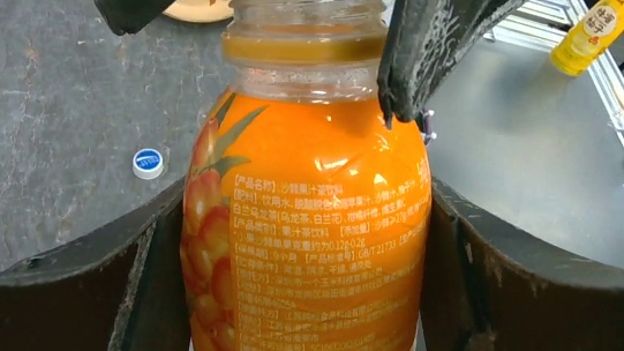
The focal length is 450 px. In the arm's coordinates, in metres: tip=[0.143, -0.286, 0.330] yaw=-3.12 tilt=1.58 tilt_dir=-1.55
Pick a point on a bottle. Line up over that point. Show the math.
Bottle: at (306, 208)
Where the gripper would land: (309, 174)
Error right in the picture ≈ -0.011 m
Error up in the picture ≈ -0.039 m
Picture right, in the arm's axes = (cos(yaw), sin(yaw)) = (cos(-3.12), sin(-3.12)) = (-1.000, -0.022)
Picture up, in the arm's axes = (-sin(yaw), cos(yaw)) = (0.022, -1.000)
Move = error right × picture right + error up × picture up = -0.011 × (-1.000, -0.022) + (-0.039) × (0.022, -1.000) = (0.010, 0.039) m
Goal = tip + move = (0.143, -0.286) + (0.010, 0.039) = (0.153, -0.247) m
Distance to move = √(0.010² + 0.039²) = 0.040 m
Already lined up (within 0.02 m)? 0.040 ≥ 0.02, so no
